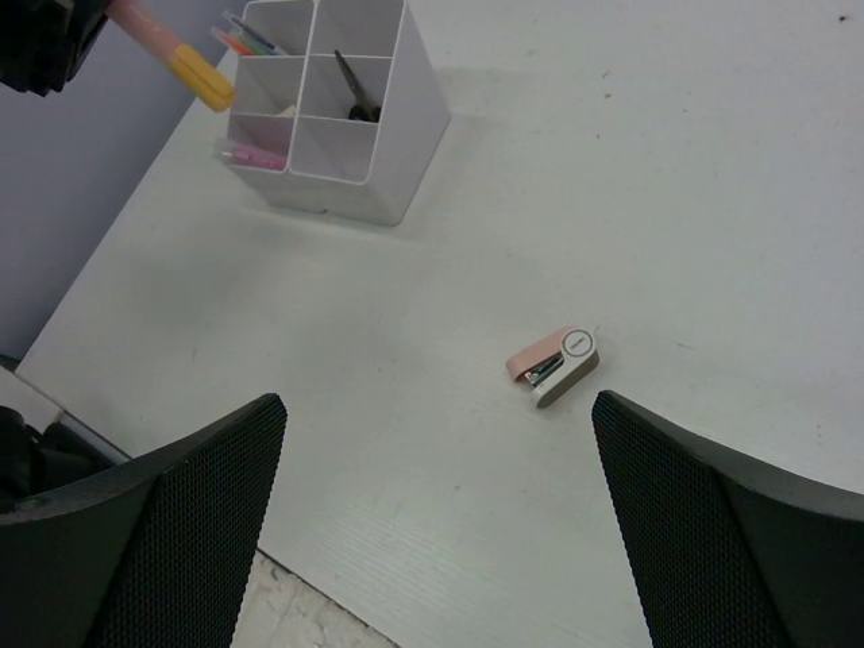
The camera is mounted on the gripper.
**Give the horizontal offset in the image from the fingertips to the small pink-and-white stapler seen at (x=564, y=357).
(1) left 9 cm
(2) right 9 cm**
(2) right 9 cm

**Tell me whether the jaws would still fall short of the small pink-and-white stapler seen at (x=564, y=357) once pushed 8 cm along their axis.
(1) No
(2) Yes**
(2) Yes

